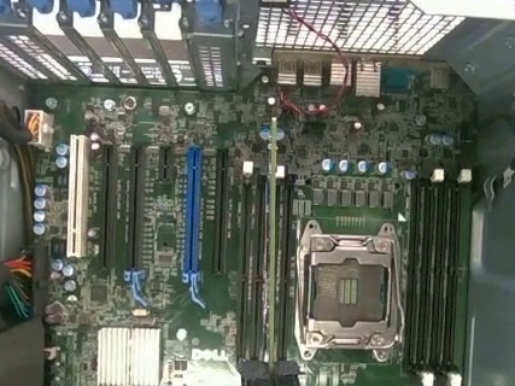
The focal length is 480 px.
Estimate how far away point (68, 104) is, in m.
0.34
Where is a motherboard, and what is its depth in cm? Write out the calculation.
Location: (198, 215)
Opposite edges: (51, 267), (467, 247)
Apparent size = √((467 − 51)² + (267 − 247)²) = 416 px
True size ≈ 30.6 cm
Distance from the camera = focal length × true size ÷ apparent size = 480 × 30.6 ÷ 416 = 35.3 cm
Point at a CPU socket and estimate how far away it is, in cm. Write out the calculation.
Location: (349, 291)
Opposite edges: (349, 235), (349, 349)
Apparent size = 349 − 235 = 114 px
True size ≈ 8.4 cm
Distance from the camera = focal length × true size ÷ apparent size = 480 × 8.4 ÷ 114 = 35.4 cm
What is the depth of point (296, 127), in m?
0.35
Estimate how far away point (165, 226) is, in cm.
34.9
